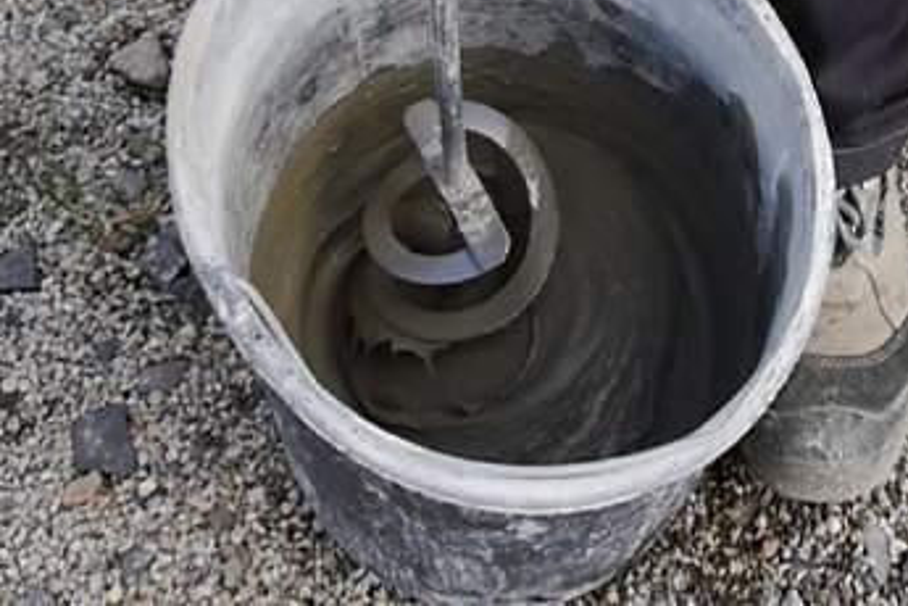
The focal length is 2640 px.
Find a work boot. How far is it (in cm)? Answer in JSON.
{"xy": [851, 364], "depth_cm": 148.1}
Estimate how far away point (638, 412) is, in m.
1.398
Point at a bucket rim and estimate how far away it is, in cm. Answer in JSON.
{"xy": [467, 470], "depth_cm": 113.7}
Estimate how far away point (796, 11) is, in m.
1.364
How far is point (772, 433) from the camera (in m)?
1.465
